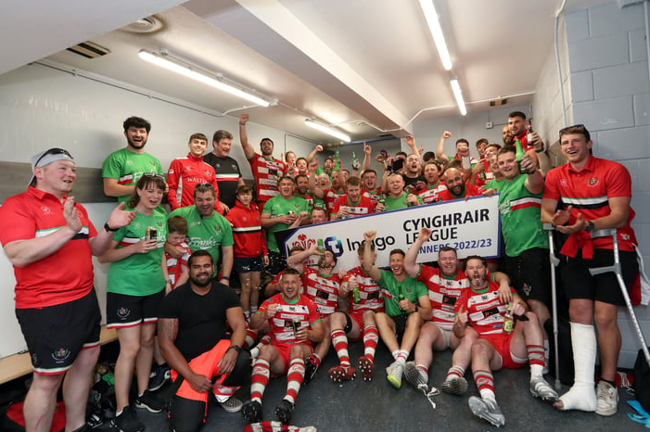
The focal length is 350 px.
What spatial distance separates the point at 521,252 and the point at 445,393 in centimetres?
126

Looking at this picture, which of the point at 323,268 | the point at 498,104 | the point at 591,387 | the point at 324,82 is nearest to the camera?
the point at 591,387

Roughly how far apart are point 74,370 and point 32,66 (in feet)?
9.53

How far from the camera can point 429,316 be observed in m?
3.02

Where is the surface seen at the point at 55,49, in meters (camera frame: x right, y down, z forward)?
(-1.72, -1.06, 2.26)

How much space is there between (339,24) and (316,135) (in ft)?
15.6

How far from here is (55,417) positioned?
8.01 feet

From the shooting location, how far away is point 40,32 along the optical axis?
2.02 metres

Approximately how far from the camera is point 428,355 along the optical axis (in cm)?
273

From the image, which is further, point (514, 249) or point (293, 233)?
point (293, 233)

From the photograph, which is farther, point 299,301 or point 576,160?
point 299,301

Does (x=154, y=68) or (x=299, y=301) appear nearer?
(x=299, y=301)

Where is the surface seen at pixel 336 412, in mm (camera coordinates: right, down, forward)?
(77, 1330, 2318)

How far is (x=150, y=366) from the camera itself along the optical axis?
9.01ft

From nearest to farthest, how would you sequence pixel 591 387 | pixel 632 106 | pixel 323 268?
pixel 591 387 → pixel 632 106 → pixel 323 268

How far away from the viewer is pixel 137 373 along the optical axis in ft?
8.83

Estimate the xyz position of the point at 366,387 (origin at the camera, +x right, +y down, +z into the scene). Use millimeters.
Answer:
(320, 1304, 2615)

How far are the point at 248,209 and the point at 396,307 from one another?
6.59ft

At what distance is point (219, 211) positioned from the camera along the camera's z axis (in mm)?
3719

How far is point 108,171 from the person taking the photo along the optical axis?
357 centimetres

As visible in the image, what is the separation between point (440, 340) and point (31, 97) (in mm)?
4377

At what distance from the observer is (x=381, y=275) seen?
3.30 metres

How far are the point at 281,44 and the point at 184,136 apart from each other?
2.63 metres
